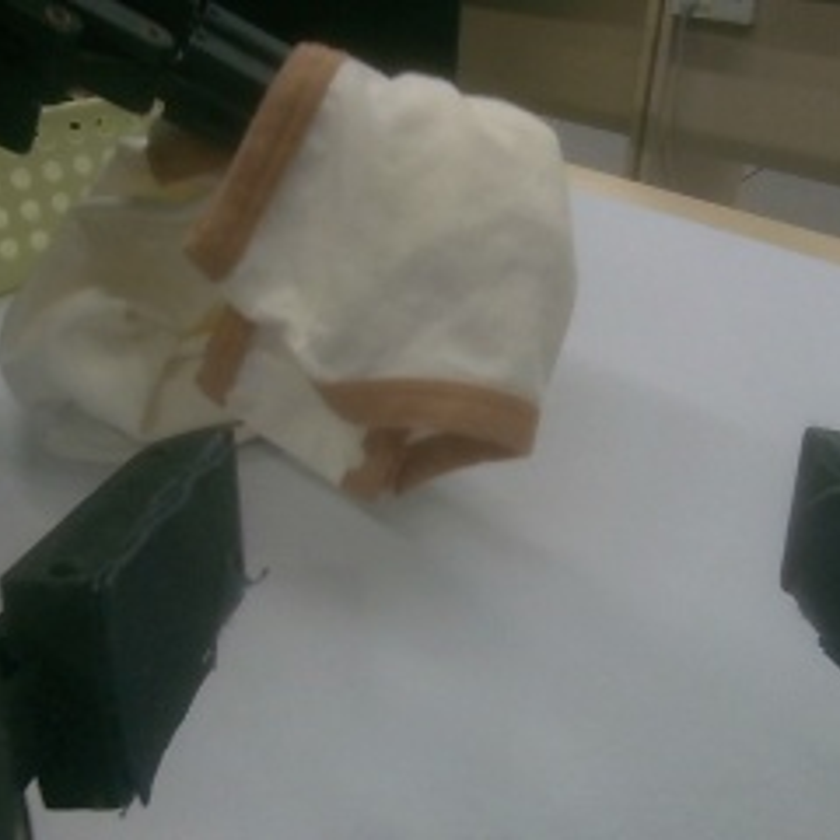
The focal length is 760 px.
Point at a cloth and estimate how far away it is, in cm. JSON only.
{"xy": [369, 334], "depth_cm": 19.2}
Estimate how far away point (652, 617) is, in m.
0.21
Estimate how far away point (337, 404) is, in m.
0.20
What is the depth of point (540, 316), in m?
0.20
